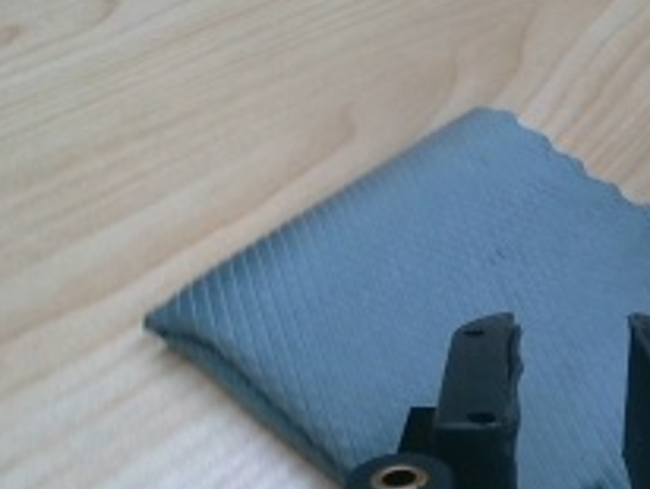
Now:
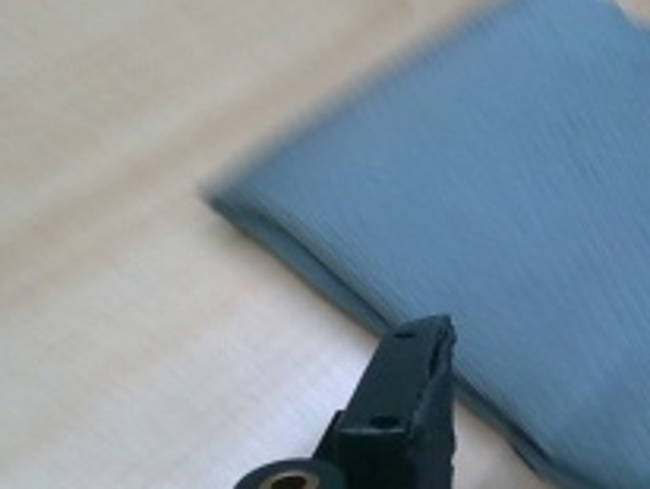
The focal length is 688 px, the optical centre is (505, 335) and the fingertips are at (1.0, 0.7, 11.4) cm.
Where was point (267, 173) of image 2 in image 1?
[206, 297]
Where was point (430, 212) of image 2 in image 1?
[362, 337]
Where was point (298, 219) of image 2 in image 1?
[235, 345]
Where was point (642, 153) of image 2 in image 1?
[565, 282]
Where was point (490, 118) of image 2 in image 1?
[423, 245]
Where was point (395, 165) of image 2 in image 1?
[331, 290]
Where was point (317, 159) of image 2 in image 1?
[254, 282]
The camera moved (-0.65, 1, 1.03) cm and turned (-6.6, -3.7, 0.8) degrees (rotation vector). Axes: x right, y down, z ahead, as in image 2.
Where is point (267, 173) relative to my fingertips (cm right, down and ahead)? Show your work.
Match in image 1: (206, 297)
Lens distortion: small
Corrected for the turn = (206, 297) rotated by (6.6, 3.7, -0.8) degrees = (253, 222)
Disparity in y = 222 - 173 = 49 px
Pixels from centre = 222 - 335 = -113 px
Depth = (focal length * move down - pixels from centre * move ahead) / disparity = (688 * 1 - (-113) * 1.03) / 49 = (688 - (-116.39)) / 49 = 804.39 / 49 = 16.4 cm
Right of the camera = (x - centre x) * depth / focal length = (267 - 505) * 16.4 / 688 = -5.7 cm
Down from the camera = (y - centre y) * depth / focal length = (173 - 335) * 16.4 / 688 = -3.9 cm
From the fingertips = (right, down, depth) - fingertips = (-5.7, -3.9, 16.4) - (1.0, 0.7, 11.4) = (-6.7, -4.6, 5.0) cm
If I closed now, would that point be between the fingertips? no
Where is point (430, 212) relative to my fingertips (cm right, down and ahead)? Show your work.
Match in image 1: (362, 337)
Lens distortion: small
Corrected for the turn = (362, 337) rotated by (6.6, 3.7, -0.8) degrees = (407, 260)
Disparity in y = 260 - 212 = 48 px
Pixels from centre = 260 - 335 = -75 px
Depth = (focal length * move down - pixels from centre * move ahead) / disparity = (688 * 1 - (-75) * 1.03) / 48 = (688 - (-77.25)) / 48 = 765.25 / 48 = 15.9 cm
Right of the camera = (x - centre x) * depth / focal length = (430 - 505) * 15.9 / 688 = -1.7 cm
Down from the camera = (y - centre y) * depth / focal length = (212 - 335) * 15.9 / 688 = -2.8 cm
From the fingertips = (right, down, depth) - fingertips = (-1.7, -2.8, 15.9) - (1.0, 0.7, 11.4) = (-2.7, -3.5, 4.5) cm
If I closed now, would that point be between the fingertips? no
